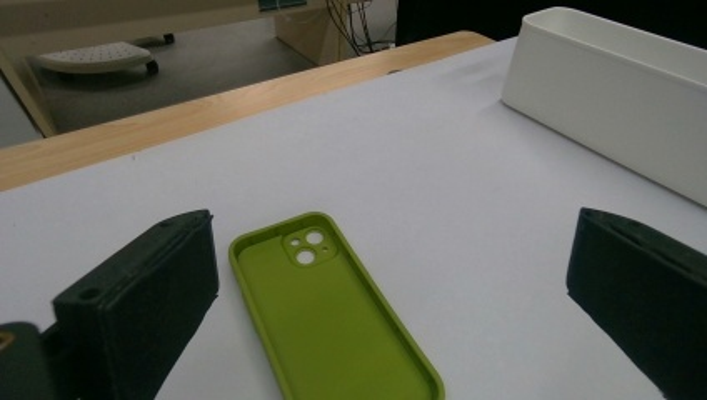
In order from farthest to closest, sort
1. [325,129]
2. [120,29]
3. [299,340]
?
[120,29], [325,129], [299,340]

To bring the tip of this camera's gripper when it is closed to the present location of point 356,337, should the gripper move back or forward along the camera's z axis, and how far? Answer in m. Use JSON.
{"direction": "forward", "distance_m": 0.100}

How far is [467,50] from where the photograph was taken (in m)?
0.592

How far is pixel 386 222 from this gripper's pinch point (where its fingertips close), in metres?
0.171

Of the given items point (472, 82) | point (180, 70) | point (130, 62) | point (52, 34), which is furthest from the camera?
point (180, 70)

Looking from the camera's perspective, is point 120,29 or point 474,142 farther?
point 120,29

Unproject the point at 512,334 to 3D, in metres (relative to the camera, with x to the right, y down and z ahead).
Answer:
(0.098, 0.083, 0.224)

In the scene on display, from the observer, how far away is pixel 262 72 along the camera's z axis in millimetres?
1744

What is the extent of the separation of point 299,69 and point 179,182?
5.366 ft

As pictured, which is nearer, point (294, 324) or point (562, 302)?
point (294, 324)

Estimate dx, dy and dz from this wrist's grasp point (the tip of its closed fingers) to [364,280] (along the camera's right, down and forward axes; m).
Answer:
(-0.003, 0.046, 0.124)

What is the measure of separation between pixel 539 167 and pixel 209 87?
158.9cm

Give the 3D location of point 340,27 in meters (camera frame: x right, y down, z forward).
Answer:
(-0.059, -0.764, 1.598)

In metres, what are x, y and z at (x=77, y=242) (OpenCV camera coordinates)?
(-0.192, 0.030, 0.249)

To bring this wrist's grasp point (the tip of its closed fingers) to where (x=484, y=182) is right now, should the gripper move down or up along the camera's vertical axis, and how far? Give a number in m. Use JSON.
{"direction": "up", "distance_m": 0.023}

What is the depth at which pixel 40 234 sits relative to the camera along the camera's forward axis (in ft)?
0.824

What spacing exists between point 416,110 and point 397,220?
173 millimetres

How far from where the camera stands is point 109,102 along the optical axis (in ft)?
4.864

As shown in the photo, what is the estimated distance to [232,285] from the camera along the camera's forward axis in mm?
234

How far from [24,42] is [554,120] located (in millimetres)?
1386

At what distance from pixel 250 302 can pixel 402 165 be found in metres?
0.185

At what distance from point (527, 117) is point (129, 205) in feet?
1.347

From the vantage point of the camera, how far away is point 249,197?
29.2 cm

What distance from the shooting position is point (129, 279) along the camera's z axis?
0.201ft

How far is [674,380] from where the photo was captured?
2.24 inches

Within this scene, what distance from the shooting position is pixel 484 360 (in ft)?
0.691

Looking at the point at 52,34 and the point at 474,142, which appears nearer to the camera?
the point at 474,142
